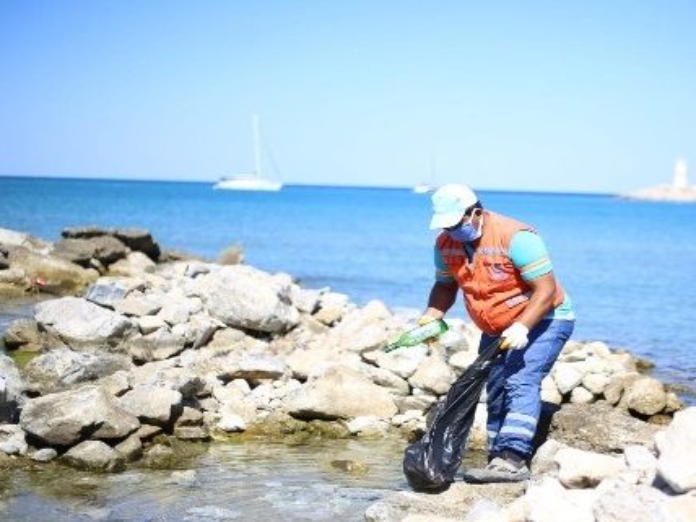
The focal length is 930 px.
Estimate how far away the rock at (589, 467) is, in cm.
492.2
